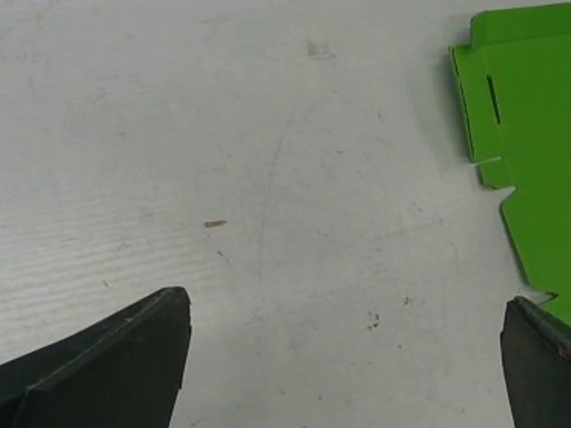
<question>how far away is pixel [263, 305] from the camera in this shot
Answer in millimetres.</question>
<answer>351 millimetres</answer>
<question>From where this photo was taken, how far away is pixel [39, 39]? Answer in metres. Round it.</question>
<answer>0.35 metres</answer>
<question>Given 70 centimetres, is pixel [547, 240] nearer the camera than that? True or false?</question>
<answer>True</answer>
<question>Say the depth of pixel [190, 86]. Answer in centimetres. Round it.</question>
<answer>36 centimetres</answer>
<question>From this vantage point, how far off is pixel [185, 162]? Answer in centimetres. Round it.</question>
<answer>35 centimetres</answer>
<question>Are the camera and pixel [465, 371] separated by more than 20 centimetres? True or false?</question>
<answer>True</answer>
